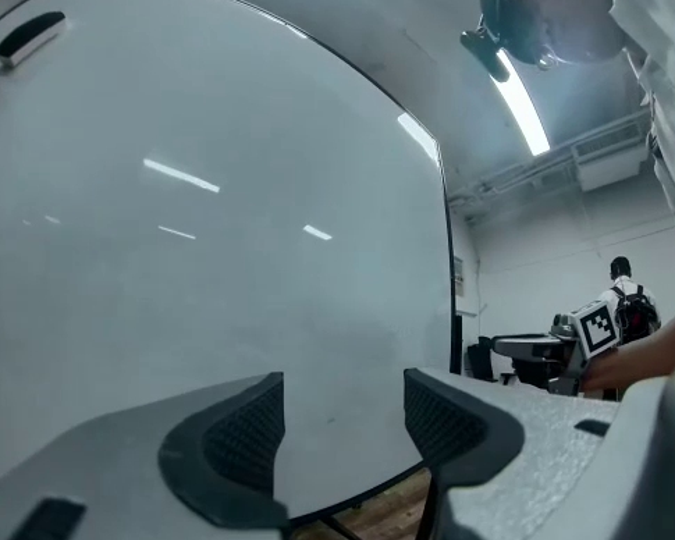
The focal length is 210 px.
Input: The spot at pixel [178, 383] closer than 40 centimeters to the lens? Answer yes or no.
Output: Yes.
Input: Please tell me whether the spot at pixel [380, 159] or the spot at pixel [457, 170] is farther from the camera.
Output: The spot at pixel [457, 170].
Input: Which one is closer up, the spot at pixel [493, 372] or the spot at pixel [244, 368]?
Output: The spot at pixel [244, 368].
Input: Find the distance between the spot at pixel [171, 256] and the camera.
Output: About 19.8 centimeters.
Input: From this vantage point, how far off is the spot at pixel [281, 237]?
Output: About 27.5 centimeters.
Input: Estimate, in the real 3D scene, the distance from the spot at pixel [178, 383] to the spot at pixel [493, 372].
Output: About 373.4 centimeters.
